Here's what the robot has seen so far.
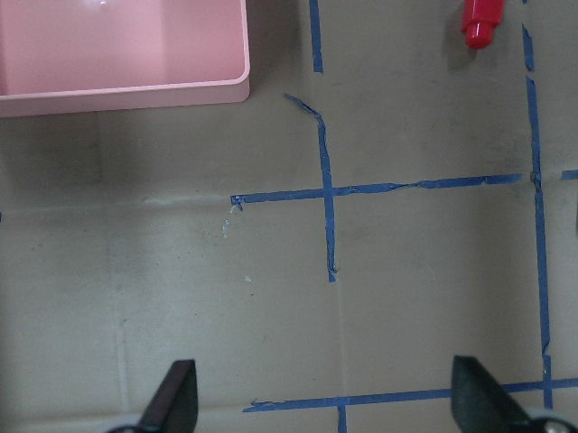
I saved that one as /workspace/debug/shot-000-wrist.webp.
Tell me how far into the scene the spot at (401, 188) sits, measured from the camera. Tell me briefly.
473 mm from the camera.
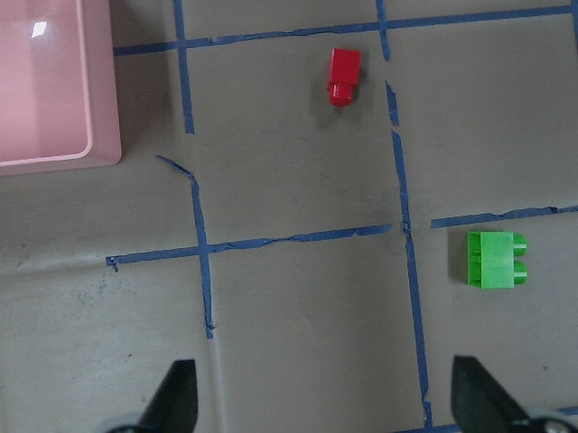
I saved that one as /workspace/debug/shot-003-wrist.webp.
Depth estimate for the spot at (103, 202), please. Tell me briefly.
The camera is 479 mm from the spot at (103, 202).
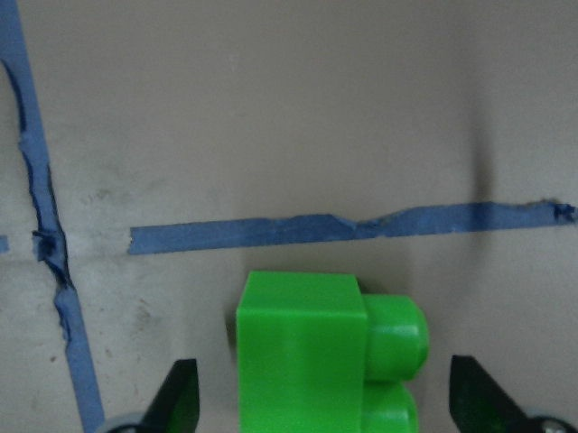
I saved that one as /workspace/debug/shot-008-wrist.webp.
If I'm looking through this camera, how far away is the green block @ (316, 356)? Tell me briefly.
The depth is 121 mm.
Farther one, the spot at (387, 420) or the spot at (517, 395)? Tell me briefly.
The spot at (517, 395) lies farther out.
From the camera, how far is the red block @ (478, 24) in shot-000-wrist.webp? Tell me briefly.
The red block @ (478, 24) in shot-000-wrist.webp sits about 441 mm away.
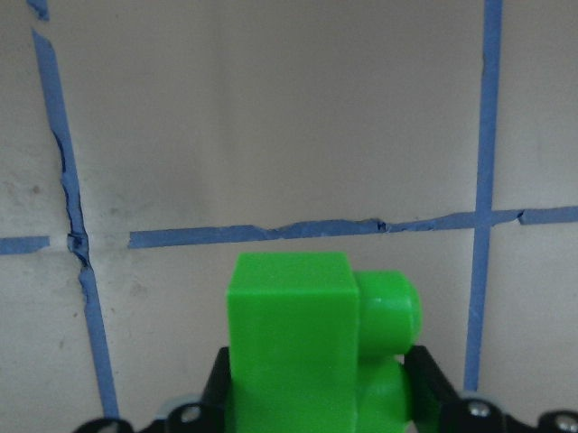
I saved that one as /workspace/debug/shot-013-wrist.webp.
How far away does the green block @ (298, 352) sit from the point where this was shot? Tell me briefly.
126 mm, roughly.
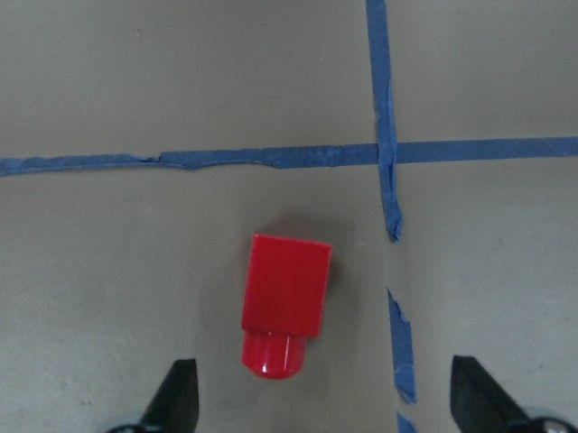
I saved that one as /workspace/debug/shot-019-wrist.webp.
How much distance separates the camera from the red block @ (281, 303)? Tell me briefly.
I'd estimate 162 mm.
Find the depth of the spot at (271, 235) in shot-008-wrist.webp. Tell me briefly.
Close to 147 mm.
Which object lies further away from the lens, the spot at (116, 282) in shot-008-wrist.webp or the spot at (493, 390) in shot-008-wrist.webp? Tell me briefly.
The farther one is the spot at (116, 282) in shot-008-wrist.webp.
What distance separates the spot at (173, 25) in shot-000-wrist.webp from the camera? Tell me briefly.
Roughly 466 mm.
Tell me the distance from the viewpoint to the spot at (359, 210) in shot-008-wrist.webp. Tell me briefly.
Approximately 144 mm.
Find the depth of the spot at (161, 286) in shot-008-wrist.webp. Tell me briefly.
About 154 mm from the camera.
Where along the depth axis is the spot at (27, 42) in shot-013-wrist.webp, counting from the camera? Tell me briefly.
I'd say 216 mm.
